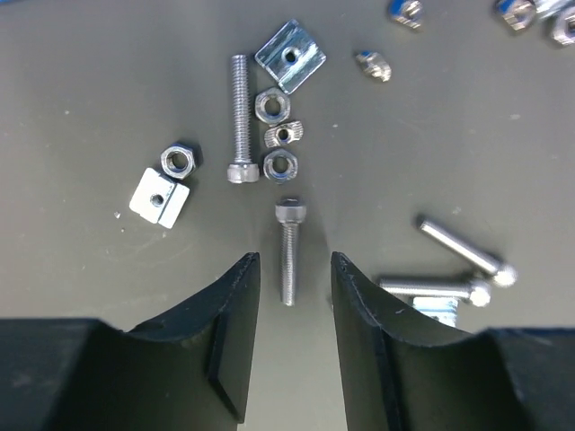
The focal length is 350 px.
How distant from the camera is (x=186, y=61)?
0.447 feet

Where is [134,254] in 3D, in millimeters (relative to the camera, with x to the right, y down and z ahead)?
(-70, 17, 156)

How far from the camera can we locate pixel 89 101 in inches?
5.46

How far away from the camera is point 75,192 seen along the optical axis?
0.148 m

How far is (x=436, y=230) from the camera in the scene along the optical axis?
0.156 m

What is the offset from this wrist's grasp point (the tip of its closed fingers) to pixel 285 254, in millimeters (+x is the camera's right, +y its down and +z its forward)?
(-4, -2, 9)

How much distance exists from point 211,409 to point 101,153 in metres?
0.117

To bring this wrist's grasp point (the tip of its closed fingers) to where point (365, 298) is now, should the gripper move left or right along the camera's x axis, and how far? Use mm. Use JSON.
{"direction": "right", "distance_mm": 19}

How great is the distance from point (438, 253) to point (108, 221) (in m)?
0.149

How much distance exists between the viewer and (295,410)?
0.182 metres

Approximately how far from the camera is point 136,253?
156 millimetres

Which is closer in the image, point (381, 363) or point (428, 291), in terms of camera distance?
point (381, 363)

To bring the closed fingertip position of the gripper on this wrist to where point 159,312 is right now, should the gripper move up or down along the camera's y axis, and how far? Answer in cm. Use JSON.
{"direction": "down", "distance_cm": 2.6}

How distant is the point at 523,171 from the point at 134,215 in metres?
0.171

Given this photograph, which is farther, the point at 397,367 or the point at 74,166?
the point at 74,166

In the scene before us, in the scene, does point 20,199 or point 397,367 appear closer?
point 397,367

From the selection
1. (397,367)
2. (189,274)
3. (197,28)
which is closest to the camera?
(397,367)

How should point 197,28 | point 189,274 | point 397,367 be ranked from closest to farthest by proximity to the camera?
point 397,367 < point 197,28 < point 189,274

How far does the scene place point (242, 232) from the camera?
15.5cm

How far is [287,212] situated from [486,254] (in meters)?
0.095

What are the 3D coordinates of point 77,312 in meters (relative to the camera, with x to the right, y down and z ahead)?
(-0.100, 0.045, 0.162)

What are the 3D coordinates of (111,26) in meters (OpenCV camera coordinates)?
(-0.069, -0.072, 0.132)

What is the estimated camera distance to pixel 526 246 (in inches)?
6.39

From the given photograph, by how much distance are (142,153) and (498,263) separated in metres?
0.165

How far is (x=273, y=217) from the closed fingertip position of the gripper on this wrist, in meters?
0.021

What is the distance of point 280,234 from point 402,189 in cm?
5.7

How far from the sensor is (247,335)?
0.327 ft
